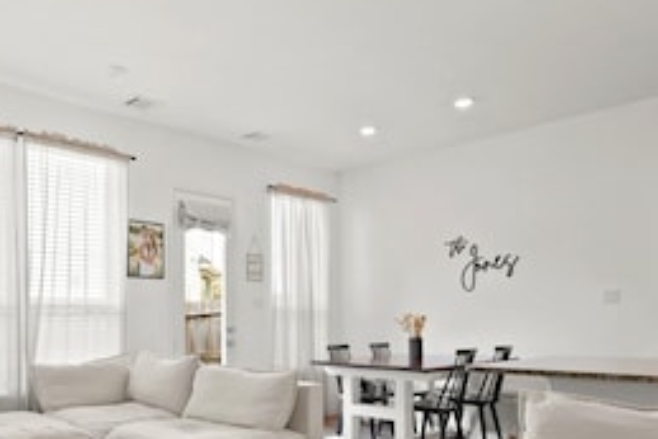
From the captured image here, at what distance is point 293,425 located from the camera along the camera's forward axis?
13.2 ft

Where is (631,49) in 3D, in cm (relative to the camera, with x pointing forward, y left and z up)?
(527, -195, 110)

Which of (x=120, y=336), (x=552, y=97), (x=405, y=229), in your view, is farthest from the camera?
(x=405, y=229)

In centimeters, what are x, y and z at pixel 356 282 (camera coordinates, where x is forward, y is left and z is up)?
(805, -25, -82)

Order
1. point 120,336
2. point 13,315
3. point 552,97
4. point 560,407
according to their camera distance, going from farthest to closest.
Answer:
point 552,97
point 120,336
point 13,315
point 560,407

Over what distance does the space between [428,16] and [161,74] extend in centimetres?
190

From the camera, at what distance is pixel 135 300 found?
5.48 m

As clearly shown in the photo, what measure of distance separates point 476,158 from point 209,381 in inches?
167

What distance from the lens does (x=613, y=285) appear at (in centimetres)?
647

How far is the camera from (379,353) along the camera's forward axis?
5.91 metres

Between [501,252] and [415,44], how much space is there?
9.85ft

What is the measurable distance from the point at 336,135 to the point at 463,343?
2.58 meters

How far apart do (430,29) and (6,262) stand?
10.9 feet

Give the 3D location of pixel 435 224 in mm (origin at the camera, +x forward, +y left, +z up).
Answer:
(7571, -1050, -121)

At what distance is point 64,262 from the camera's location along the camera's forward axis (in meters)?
4.78

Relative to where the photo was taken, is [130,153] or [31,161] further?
[130,153]

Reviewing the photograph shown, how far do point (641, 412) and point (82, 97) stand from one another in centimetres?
439

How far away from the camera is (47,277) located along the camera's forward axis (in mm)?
4628

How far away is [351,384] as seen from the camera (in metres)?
5.82

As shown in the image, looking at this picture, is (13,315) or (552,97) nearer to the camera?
(13,315)

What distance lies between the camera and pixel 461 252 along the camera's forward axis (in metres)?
7.38

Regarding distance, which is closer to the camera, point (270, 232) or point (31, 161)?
point (31, 161)

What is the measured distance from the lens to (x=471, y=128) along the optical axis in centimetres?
697
